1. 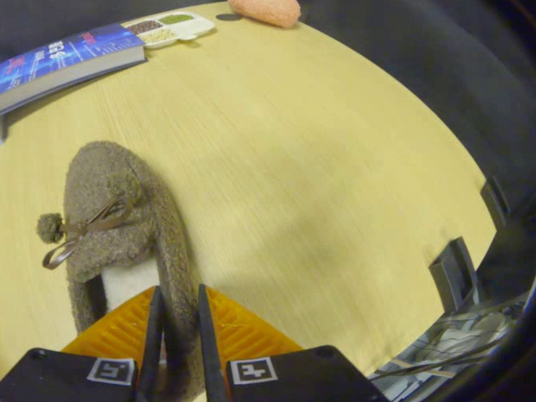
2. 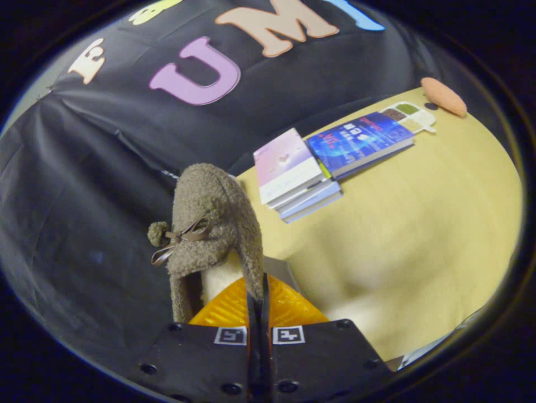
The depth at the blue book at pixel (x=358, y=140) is 40.8 cm.
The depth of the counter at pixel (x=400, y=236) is 29.2 cm.
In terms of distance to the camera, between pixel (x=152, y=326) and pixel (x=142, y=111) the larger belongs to pixel (x=142, y=111).
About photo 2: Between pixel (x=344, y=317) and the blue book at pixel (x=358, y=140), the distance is 47.1 cm.
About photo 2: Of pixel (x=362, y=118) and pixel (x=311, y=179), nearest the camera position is pixel (x=311, y=179).
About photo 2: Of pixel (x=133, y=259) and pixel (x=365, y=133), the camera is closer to pixel (x=365, y=133).
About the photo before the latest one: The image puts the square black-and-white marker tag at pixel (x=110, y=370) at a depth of 5.2 cm.
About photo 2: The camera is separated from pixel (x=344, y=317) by 27.2 cm.
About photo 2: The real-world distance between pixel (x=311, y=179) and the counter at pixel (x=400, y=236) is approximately 23.6 cm.
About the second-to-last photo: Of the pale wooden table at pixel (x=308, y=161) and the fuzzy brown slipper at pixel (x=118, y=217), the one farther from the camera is the pale wooden table.
